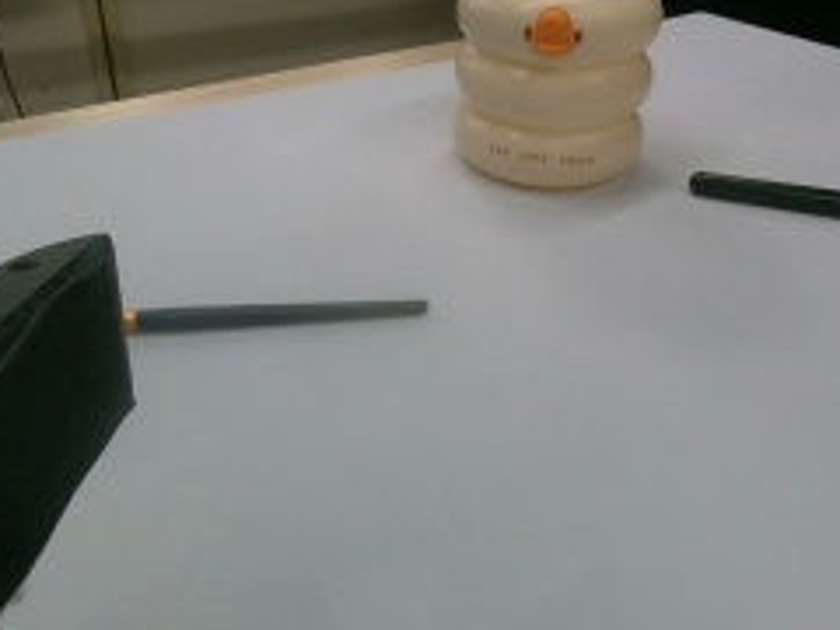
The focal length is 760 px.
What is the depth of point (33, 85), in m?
1.47
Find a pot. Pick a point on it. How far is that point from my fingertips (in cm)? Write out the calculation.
Where the fingertips would meet: at (478, 262), depth: about 11.4 cm
Pot: at (558, 75), depth: about 36.3 cm
Forward = object depth - fingertip depth = 36.3 - 11.4 = 24.9 cm
Right of the fingertips: about 5.9 cm
Down from the fingertips: about -7.3 cm
Total distance = sqrt(forward^2 + right^2 + down^2) = sqrt(24.9^2 + 5.9^2 + (-7.3)^2) = 26.6 cm
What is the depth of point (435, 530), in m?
0.21
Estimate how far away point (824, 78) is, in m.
0.56
